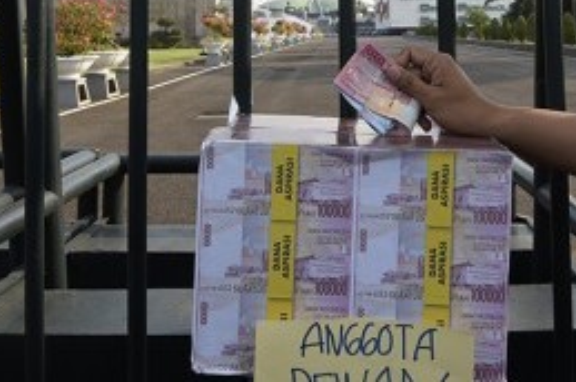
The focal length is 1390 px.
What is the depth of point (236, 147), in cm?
140.1
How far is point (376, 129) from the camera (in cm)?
142.3
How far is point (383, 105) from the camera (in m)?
1.417
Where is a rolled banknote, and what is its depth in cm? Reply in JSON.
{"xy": [374, 92], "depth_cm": 141.9}
